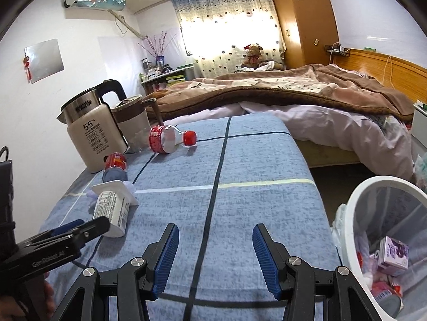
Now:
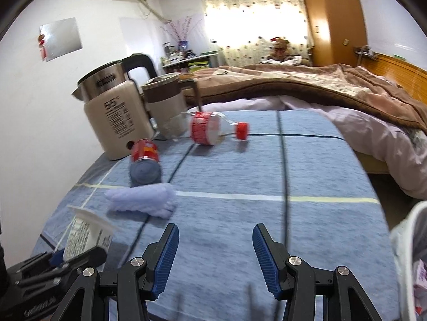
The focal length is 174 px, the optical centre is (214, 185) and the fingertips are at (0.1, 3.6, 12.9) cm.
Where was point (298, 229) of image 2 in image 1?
[220, 208]
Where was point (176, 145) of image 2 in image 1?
[141, 155]
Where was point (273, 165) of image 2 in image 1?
[211, 162]
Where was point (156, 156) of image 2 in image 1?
[123, 165]
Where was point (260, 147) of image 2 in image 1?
[205, 150]
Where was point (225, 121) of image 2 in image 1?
[177, 132]
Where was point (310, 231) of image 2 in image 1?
[231, 209]
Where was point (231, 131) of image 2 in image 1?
[183, 139]
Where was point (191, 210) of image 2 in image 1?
[145, 202]
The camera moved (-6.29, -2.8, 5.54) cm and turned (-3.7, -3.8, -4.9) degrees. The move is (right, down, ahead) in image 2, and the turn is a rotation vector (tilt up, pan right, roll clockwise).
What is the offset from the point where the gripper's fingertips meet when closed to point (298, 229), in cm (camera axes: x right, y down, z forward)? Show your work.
Match in image 1: (220, 208)
Lens distortion: too large to triangulate
Depth: about 15.4 cm
Right of the camera: about 8.3 cm
Down from the camera: about 4.4 cm
Offset = (right, down, depth) - fingertips = (8.3, 4.4, 15.4) - (0.1, 3.6, 12.9) = (8.2, 0.8, 2.5) cm
Between the fingers? no
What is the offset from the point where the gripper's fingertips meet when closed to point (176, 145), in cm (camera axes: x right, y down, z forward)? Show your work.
Match in image 1: (141, 155)
Lens distortion: too large to triangulate
Depth: about 32.6 cm
Right of the camera: about -7.5 cm
Down from the camera: about -7.9 cm
Offset = (right, down, depth) - fingertips = (-7.5, -7.9, 32.6) - (0.1, 3.6, 12.9) = (-7.6, -11.5, 19.7) cm
Between the fingers? no
